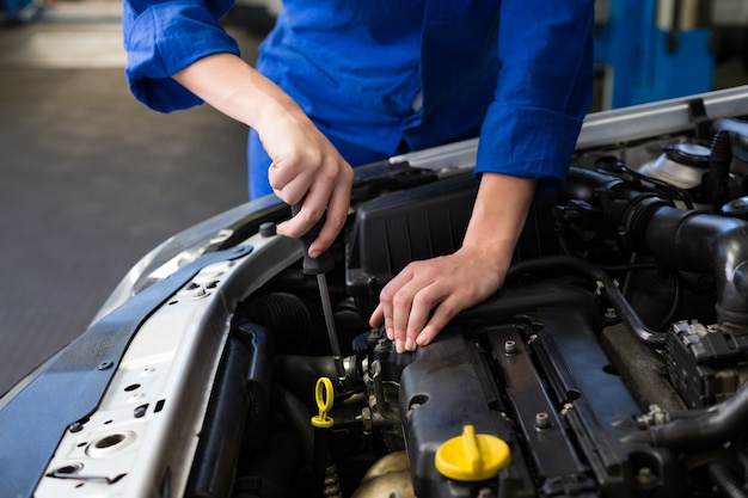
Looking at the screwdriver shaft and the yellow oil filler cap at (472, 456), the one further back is the screwdriver shaft.
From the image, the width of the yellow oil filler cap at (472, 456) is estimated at 0.06 metres.
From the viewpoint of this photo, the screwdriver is 1.31 metres away.
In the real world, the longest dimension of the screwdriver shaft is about 0.11 metres.
